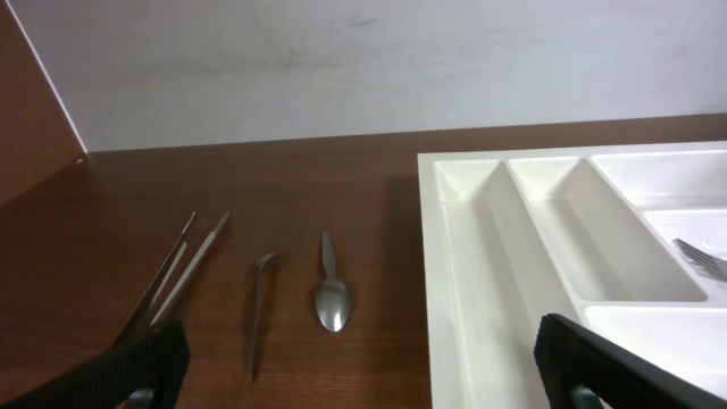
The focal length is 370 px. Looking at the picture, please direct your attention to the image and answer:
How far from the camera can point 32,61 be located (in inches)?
22.03

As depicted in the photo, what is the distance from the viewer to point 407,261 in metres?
0.34

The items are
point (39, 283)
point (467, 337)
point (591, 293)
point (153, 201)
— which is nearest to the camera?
point (467, 337)

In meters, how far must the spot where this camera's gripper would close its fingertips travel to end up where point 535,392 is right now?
0.20

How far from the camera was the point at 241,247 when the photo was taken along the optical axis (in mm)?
386

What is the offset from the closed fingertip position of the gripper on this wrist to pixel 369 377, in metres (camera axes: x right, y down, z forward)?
(0.004, 0.084, 0.156)

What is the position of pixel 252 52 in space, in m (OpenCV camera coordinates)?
(-0.166, -0.226, 0.544)

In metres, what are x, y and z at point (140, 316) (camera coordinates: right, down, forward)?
(-0.195, 0.096, 0.316)

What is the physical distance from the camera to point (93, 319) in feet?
1.05

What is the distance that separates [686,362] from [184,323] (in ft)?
1.19

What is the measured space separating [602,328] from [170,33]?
626mm

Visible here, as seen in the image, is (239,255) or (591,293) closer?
(591,293)

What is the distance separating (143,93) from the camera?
0.59 metres

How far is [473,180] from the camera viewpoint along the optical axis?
1.332ft

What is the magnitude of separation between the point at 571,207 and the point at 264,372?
0.34m

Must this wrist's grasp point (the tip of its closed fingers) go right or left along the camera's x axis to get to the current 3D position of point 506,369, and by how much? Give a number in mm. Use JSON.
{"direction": "right", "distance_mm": 96}

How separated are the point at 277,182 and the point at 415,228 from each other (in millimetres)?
210

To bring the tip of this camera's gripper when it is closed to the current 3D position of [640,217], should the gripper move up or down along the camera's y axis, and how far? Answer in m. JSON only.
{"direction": "up", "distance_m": 0.024}

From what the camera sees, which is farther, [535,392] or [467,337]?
[467,337]

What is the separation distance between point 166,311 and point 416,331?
0.21 meters

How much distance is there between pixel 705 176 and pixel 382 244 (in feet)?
1.13

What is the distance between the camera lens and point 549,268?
0.27m

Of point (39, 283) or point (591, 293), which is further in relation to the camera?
point (39, 283)

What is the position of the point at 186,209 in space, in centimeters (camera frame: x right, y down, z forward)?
(-22.2, 0.5, 45.7)

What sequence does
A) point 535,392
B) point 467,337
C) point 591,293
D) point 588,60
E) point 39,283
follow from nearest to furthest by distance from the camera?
point 535,392, point 467,337, point 591,293, point 39,283, point 588,60

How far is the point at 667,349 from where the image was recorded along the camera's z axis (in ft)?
0.76

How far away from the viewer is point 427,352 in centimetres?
26.3
